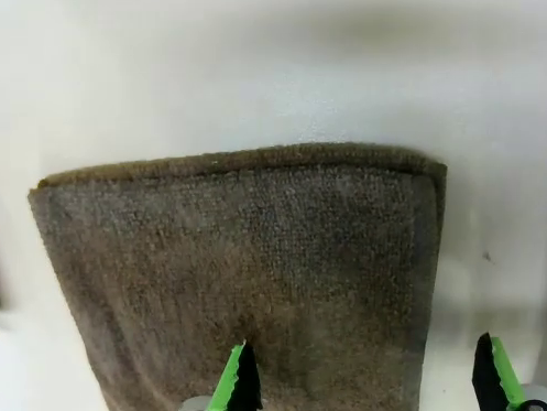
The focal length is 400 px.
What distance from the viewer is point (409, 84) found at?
4.64 inches

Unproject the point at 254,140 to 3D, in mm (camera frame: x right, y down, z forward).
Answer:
(-6, -22, 134)

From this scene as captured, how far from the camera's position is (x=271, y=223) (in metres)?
0.133

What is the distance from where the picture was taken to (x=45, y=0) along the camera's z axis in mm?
136

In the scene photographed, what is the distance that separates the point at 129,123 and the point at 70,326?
0.112m

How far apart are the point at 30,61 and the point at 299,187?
13.0 centimetres

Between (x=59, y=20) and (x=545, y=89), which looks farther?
(x=59, y=20)

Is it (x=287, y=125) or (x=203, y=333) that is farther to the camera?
(x=203, y=333)

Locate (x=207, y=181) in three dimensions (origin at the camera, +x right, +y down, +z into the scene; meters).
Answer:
(-0.022, -0.008, 0.134)

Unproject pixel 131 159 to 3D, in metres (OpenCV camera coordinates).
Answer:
(-0.054, -0.018, 0.147)

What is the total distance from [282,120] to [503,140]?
7.3cm

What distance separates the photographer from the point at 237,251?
13.9 centimetres

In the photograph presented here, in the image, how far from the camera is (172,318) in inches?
6.10

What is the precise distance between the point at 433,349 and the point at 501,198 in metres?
0.064

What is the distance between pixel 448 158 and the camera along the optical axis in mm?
121

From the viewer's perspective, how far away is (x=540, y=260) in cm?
12.2

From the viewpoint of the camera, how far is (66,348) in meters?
0.190

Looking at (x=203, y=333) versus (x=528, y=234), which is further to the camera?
(x=203, y=333)

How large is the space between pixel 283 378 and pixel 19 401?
0.712 feet

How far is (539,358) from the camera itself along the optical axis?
0.431ft

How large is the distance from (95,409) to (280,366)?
5.26 inches
